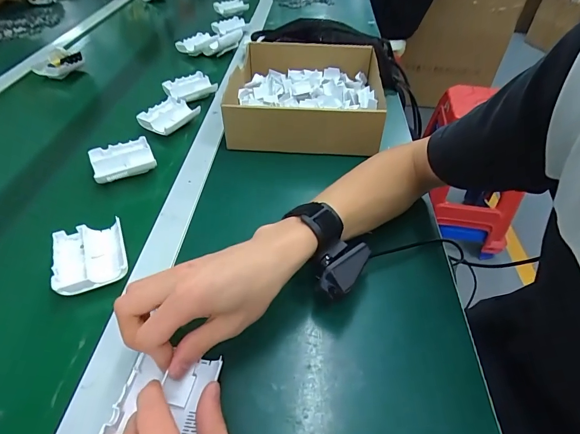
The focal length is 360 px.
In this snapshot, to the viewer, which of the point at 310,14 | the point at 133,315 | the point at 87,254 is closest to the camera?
the point at 133,315

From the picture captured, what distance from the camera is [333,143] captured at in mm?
510

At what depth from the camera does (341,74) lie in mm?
634

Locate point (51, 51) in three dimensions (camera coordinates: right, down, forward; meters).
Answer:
(-0.465, -0.323, 0.703)

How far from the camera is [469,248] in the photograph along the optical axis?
4.191 ft

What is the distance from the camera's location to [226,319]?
0.282 metres

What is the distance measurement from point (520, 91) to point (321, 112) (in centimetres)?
24.3

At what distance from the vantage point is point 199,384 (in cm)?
29.1

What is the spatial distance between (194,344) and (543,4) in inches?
107.76

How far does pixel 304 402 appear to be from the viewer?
11.60 inches

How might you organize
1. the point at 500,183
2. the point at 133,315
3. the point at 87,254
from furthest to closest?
1. the point at 87,254
2. the point at 500,183
3. the point at 133,315

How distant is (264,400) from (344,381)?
6.9 cm

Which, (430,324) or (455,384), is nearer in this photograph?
(455,384)

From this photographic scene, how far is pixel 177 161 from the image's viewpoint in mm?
586

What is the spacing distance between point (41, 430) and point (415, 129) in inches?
27.02

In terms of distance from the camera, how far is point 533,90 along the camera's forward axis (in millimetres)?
263

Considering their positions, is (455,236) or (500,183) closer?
(500,183)

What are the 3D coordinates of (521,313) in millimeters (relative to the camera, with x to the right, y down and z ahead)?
(246, 103, 384)

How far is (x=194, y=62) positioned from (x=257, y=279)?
0.662 metres

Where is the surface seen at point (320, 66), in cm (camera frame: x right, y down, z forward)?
(5.9, -28.6, 68.4)

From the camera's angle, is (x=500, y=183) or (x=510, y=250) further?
(x=510, y=250)

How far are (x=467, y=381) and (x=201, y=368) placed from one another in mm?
225

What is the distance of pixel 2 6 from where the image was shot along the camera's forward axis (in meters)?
0.977
